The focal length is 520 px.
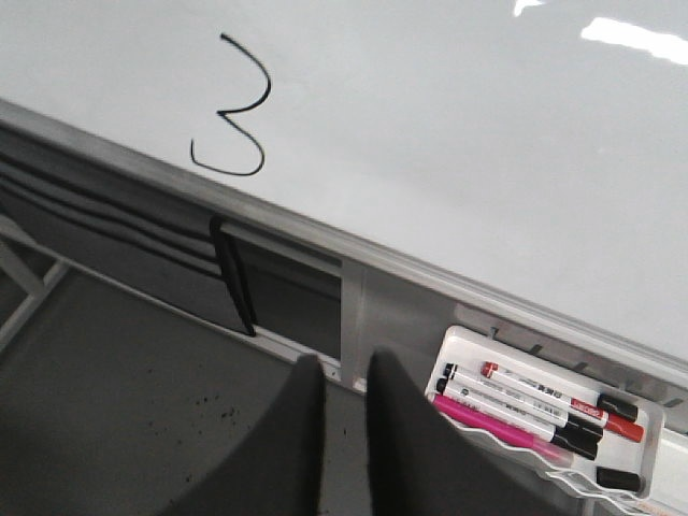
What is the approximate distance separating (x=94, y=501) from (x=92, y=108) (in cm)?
96.6

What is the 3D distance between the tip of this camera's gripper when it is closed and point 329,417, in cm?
110.0

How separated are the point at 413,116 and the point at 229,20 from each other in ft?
0.46

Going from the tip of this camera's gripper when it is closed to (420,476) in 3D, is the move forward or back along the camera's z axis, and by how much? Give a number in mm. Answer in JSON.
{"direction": "back", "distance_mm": 48}

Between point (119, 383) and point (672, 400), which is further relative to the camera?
point (119, 383)

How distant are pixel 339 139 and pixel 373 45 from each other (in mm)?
65

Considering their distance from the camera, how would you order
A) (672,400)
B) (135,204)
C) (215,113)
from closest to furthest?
(215,113) → (672,400) → (135,204)

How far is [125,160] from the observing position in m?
0.43

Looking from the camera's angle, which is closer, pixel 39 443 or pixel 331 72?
pixel 331 72

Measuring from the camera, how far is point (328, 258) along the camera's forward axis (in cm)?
50.1

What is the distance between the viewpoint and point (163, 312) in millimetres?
1287

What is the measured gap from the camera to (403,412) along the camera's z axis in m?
0.09

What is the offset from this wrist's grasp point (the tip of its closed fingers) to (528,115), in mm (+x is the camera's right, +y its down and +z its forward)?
(107, -110, 199)

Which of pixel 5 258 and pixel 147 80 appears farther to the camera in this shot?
pixel 5 258

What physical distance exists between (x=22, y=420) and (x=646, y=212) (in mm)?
1305

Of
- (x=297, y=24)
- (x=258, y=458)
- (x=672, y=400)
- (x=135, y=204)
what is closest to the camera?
(x=258, y=458)

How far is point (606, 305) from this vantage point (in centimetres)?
34.5

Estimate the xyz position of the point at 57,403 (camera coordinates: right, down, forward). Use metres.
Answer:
(-0.651, 0.351, 1.188)

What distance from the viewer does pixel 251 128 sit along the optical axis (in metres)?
0.39

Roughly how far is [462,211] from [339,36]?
0.14 metres

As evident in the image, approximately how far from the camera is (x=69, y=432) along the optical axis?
1157mm

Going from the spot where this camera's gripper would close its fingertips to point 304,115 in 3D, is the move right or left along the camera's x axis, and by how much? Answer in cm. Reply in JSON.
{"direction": "left", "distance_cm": 3.1}

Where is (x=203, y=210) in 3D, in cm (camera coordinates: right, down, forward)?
(-14.6, -3.7, 53.1)

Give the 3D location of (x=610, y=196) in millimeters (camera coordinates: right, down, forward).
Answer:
(157, -30, 318)

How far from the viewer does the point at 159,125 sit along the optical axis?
0.41 metres

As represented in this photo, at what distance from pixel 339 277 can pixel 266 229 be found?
129 millimetres

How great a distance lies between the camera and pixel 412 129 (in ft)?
1.13
